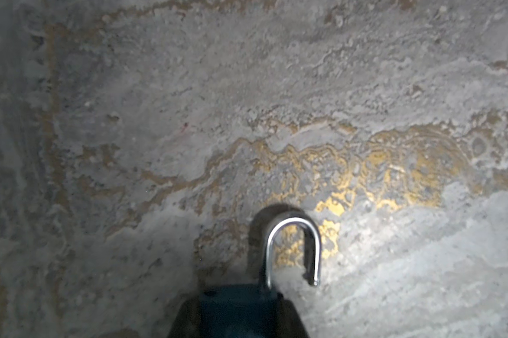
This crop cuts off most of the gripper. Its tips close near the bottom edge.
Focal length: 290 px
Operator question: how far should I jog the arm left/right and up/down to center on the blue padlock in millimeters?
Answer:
left by 0 millimetres / up by 13 millimetres
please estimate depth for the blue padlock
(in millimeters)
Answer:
84 millimetres
